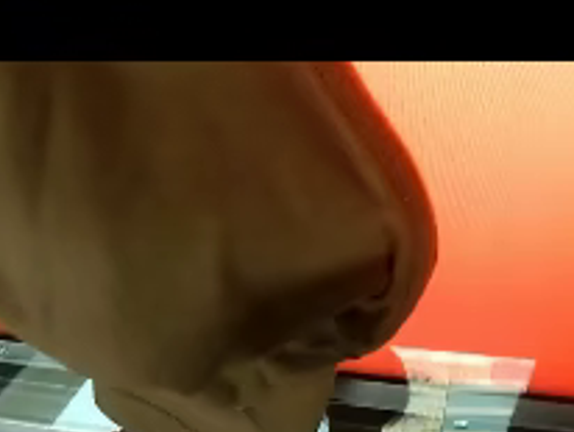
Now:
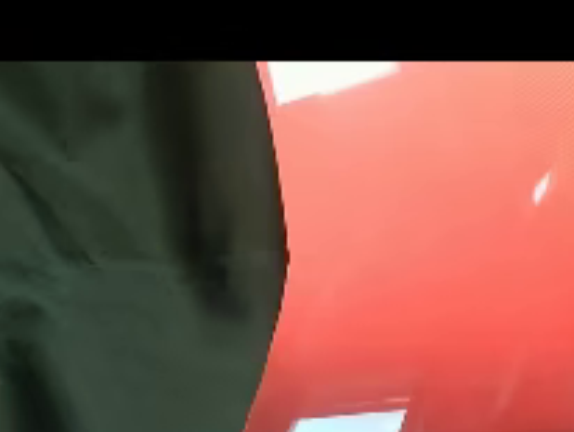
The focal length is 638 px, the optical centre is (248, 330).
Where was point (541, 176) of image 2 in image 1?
out of view
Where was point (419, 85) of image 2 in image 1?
out of view
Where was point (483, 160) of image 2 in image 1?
out of view
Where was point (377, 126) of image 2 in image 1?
out of view
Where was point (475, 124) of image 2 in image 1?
out of view
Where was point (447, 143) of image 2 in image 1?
out of view
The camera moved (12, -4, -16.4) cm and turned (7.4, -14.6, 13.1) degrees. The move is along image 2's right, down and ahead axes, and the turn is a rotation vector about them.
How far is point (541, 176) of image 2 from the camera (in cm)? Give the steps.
Match in image 1: out of view, so can't triangulate
Estimated depth ≈ 24.1 cm
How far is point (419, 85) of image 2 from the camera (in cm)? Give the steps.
Match in image 1: out of view, so can't triangulate
Estimated depth ≈ 23.3 cm
